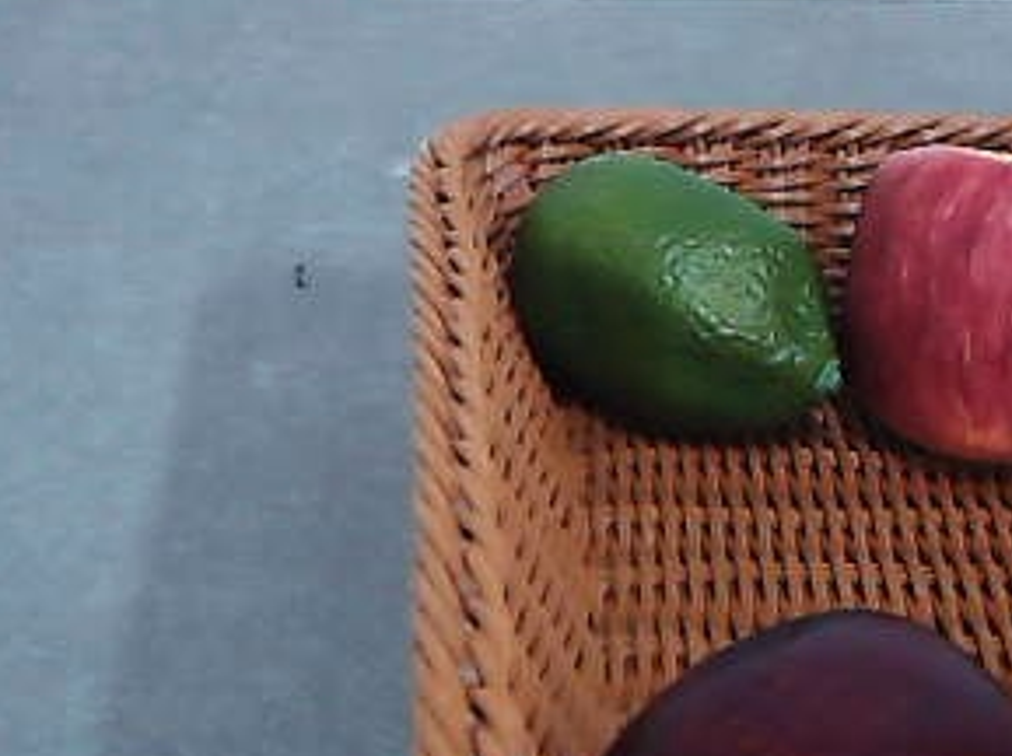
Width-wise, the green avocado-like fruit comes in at 8.1 cm.
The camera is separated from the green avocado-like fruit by 34.8 cm.
